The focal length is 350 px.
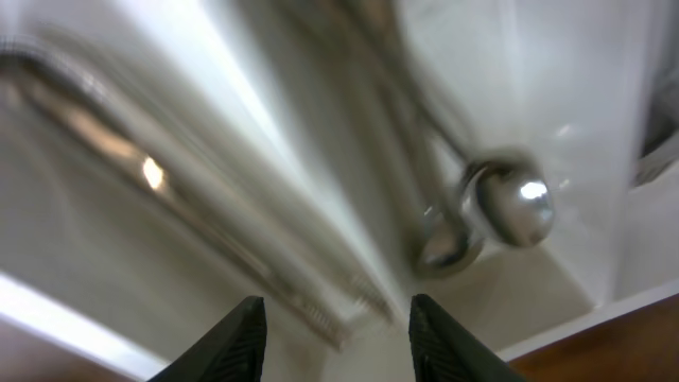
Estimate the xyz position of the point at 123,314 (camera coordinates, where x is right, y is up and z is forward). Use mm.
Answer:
(-84, -48, 132)

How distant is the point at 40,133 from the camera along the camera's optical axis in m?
0.12

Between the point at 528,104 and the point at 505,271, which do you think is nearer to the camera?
the point at 528,104

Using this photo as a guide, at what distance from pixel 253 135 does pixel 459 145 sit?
9.5 centimetres

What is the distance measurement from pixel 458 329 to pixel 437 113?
104 millimetres

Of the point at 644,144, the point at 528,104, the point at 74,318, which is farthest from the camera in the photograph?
the point at 644,144

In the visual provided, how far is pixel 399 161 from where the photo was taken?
0.521 ft

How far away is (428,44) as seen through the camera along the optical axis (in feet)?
0.44

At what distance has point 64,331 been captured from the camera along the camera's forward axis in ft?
0.39

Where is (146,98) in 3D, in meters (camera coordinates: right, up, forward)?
(-0.070, 0.034, 0.123)

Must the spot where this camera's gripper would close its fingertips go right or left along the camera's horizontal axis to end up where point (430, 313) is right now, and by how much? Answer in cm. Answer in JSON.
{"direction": "right", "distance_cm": 2.2}

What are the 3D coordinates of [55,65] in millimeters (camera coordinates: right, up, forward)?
(-94, 41, 112)

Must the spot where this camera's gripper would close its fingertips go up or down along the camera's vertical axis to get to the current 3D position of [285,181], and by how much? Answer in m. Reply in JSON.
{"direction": "up", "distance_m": 0.038}

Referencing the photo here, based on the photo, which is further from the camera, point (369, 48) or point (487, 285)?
point (487, 285)

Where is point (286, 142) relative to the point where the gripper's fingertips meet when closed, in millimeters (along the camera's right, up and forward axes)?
(-22, 54, 50)

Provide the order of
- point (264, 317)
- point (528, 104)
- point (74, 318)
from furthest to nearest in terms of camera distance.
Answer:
point (528, 104) > point (74, 318) > point (264, 317)

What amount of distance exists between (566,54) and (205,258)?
0.18 meters

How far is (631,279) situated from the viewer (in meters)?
0.20

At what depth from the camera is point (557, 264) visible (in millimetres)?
211

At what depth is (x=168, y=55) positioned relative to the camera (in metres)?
0.12

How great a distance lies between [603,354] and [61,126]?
20.11 inches

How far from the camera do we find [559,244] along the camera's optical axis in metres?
0.20

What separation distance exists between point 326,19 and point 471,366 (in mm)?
111

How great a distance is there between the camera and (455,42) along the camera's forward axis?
13.7 cm

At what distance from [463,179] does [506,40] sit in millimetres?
64

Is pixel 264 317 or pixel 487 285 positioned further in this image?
pixel 487 285

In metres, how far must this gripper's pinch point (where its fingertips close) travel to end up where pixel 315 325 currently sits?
0.14
